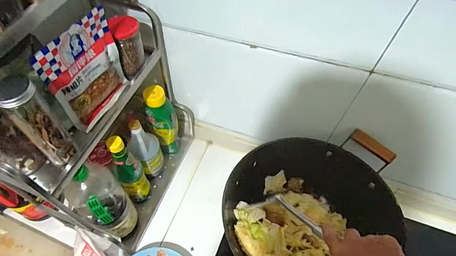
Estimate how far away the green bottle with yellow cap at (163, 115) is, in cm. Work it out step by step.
Opposite edges: (149, 86), (176, 153)
Real size ≈ 20.7 cm
Size in the image = √((176 - 149)² + (153 - 86)²) = 72 px
Focal length ≈ 280 px
Distance from the camera = focal length · real size / size in the image = 280 · 20.7 / 72 = 80.5 cm
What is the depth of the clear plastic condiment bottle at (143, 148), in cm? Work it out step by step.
Opposite edges: (129, 123), (162, 171)
Real size ≈ 15.8 cm
Size in the image = √((162 - 129)² + (171 - 123)²) = 58 px
Distance from the camera = focal length · real size / size in the image = 280 · 15.8 / 58 = 76.3 cm
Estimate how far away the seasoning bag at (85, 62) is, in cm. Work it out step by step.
Opposite edges: (60, 33), (114, 103)
Real size ≈ 15.7 cm
Size in the image = √((114 - 60)² + (103 - 33)²) = 88 px
Distance from the camera = focal length · real size / size in the image = 280 · 15.7 / 88 = 50.0 cm
